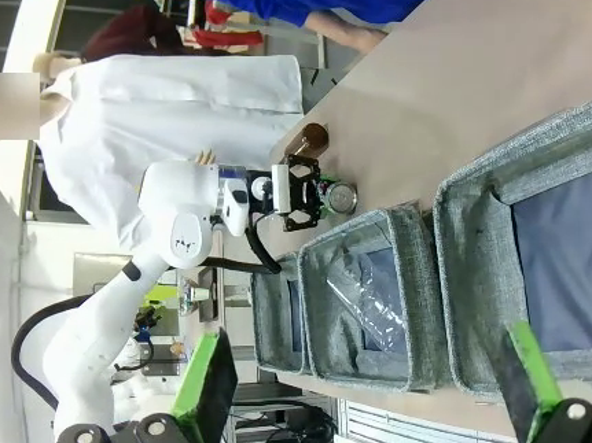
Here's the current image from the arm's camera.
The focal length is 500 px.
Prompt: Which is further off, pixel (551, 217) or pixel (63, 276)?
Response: pixel (63, 276)

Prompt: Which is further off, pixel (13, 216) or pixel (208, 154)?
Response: pixel (13, 216)

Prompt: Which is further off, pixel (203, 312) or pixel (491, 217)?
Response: pixel (203, 312)

